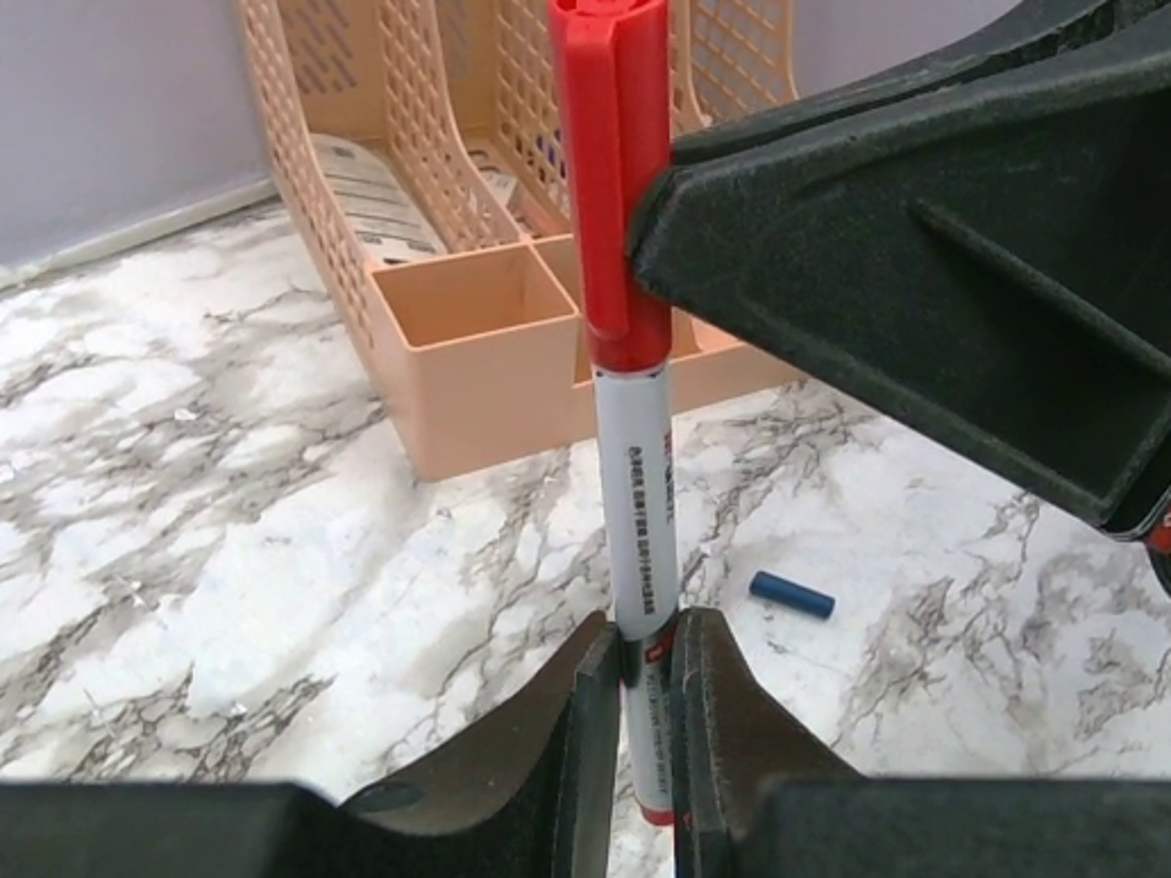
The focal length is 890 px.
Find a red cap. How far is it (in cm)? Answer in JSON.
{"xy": [609, 12], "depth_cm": 8.5}
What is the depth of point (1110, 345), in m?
0.12
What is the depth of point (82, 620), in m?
0.38
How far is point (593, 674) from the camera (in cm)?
11.1
